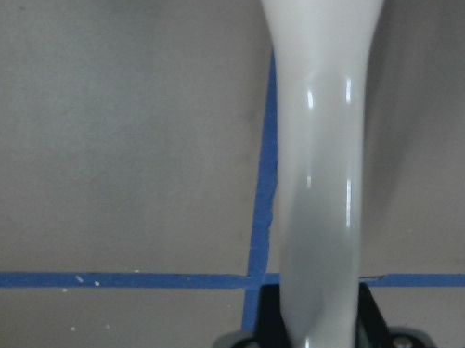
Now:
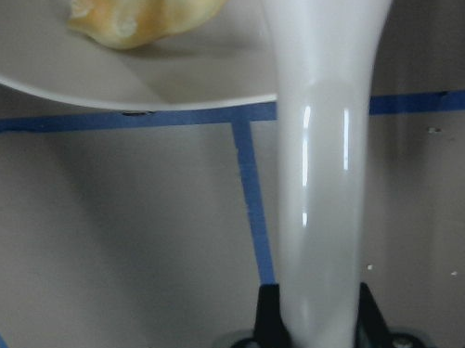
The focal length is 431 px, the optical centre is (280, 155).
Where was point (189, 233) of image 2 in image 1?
out of view
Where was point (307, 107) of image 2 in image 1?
moved
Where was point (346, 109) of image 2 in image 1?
moved
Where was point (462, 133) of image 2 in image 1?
out of view
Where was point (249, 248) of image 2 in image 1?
out of view
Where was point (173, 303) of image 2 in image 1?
out of view
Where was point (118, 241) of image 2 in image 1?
out of view
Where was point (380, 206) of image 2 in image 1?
out of view
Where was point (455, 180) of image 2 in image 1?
out of view
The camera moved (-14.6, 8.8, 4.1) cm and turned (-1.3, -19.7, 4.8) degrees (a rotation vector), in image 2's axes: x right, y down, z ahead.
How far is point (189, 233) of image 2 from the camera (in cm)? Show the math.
In image 1: out of view, so can't triangulate
Depth by eye ≈ 26.4 cm
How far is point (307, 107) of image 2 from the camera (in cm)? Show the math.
In image 1: it moved, so can't triangulate
Depth by eye ≈ 10.8 cm
